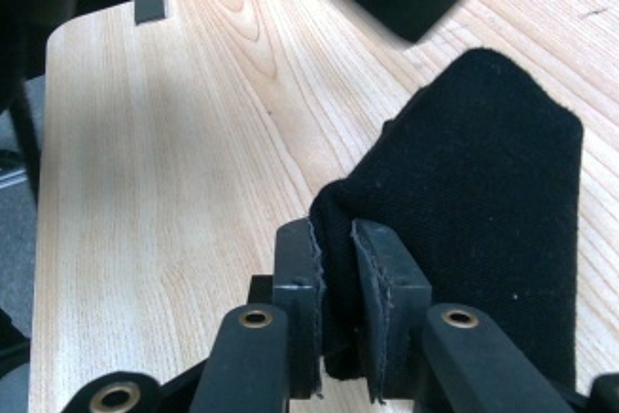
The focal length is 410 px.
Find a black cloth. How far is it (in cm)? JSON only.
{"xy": [462, 179], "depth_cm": 9.3}
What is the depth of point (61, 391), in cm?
13.8
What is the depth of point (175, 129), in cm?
20.8
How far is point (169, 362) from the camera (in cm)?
13.9
